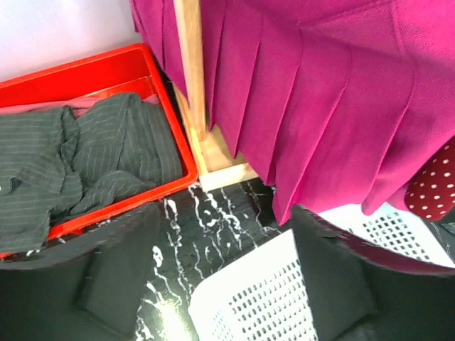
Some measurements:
### Is the gripper to the left of the crumpled dark pinstriped garment at (85, 156) in the image?
No

### Is the gripper going to be short of the crumpled dark pinstriped garment at (85, 156) even after moving 40 centimetres in the direction it points?
No

